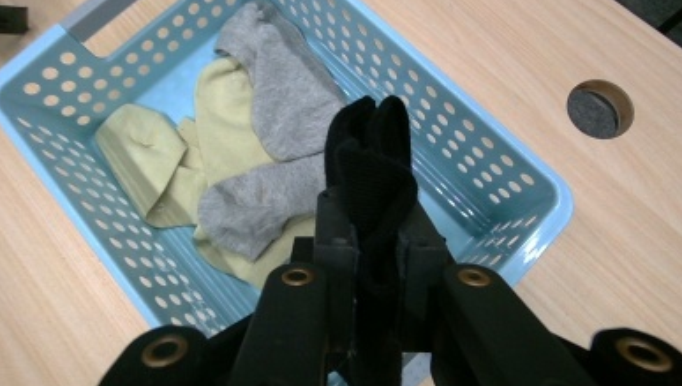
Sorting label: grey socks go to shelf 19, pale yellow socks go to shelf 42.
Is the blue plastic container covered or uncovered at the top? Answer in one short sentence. It is uncovered at the top.
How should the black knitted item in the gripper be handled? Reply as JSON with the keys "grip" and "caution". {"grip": "hold it gently but firmly by the fabric", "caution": "avoid snagging or stretching the knit"}
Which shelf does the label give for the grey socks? Shelf 19
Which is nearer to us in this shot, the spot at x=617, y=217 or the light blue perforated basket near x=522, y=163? light blue perforated basket near x=522, y=163
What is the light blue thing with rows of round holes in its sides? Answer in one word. Basket
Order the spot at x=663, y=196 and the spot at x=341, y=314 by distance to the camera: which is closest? spot at x=341, y=314
